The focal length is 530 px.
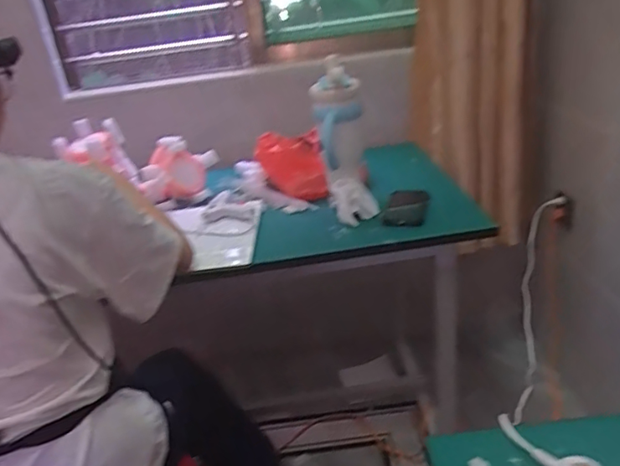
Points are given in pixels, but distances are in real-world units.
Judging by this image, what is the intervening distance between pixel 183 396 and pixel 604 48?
4.216ft

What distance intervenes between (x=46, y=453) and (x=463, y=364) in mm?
1432

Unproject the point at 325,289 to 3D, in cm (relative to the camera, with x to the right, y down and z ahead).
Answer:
(5.1, 18.5, 172.1)

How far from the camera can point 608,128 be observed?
1.26 meters

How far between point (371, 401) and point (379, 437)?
0.11 meters

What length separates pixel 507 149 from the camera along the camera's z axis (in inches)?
58.68

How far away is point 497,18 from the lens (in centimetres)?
129.9

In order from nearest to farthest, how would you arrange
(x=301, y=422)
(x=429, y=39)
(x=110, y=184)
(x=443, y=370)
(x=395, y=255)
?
(x=110, y=184) < (x=395, y=255) < (x=443, y=370) < (x=429, y=39) < (x=301, y=422)

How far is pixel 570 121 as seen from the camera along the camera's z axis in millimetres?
1375

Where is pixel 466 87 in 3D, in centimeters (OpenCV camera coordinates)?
(42.8, -39.8, 144.2)

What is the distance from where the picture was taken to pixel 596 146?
1.30 m

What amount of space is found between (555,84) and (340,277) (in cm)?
82.4

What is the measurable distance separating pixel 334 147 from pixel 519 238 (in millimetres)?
784

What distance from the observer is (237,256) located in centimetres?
100.8

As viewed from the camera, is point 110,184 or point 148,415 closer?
point 110,184

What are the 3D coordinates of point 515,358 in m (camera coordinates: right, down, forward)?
(0.706, 0.430, 1.807)

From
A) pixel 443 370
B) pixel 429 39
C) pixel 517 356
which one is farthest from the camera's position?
pixel 517 356

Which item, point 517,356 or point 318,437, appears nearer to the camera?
point 318,437

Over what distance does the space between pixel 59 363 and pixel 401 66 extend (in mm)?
1189

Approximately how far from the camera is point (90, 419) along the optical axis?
72.1 cm

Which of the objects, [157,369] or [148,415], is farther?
[157,369]

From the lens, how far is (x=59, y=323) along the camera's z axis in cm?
67.4

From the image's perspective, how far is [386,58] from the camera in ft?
4.82
